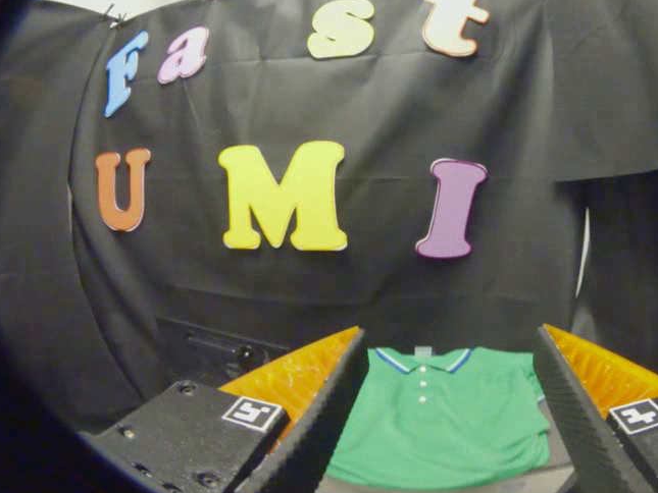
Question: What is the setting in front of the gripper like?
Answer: It is a workspace with a pale surface in front of a black curtain-like backdrop decorated with colorful letters.

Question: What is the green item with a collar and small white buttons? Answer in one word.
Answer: Shirt

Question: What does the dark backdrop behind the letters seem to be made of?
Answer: It seems to be made of black fabric.

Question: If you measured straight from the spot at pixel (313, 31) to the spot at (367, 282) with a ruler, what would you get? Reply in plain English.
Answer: My estimate is 823 millimetres.

